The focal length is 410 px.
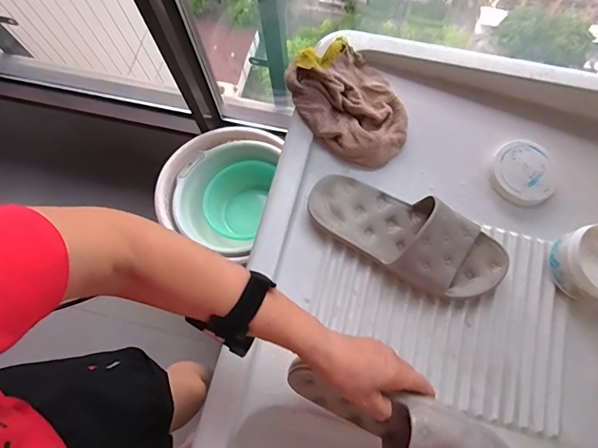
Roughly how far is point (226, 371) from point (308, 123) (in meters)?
0.352

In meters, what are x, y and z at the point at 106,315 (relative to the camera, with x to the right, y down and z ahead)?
(-0.564, 0.267, 1.209)

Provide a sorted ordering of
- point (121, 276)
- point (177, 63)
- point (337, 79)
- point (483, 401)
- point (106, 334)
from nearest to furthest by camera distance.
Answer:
point (121, 276) < point (483, 401) < point (337, 79) < point (177, 63) < point (106, 334)

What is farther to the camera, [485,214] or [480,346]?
[485,214]

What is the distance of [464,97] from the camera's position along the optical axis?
0.635 metres

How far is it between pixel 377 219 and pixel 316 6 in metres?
0.546

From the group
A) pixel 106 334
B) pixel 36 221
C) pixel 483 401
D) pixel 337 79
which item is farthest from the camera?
pixel 106 334

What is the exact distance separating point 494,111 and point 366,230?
28.1cm

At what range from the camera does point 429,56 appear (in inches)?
25.19

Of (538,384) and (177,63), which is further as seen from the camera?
(177,63)

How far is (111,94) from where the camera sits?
122.8 cm

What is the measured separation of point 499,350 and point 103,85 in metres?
1.230

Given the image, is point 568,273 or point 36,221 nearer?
point 36,221

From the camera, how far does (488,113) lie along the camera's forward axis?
62.4cm

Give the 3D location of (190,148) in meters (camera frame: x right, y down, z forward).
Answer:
(-0.277, -0.193, 1.054)

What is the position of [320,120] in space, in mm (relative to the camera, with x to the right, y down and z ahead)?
(31, -146, 583)

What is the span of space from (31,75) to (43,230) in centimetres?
128.2

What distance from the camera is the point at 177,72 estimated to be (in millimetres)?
1056

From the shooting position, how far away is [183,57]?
1.027 metres

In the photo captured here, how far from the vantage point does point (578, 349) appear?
1.793ft

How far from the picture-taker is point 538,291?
1.814ft

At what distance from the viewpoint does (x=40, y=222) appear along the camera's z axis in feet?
0.865

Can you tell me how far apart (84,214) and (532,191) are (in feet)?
1.859
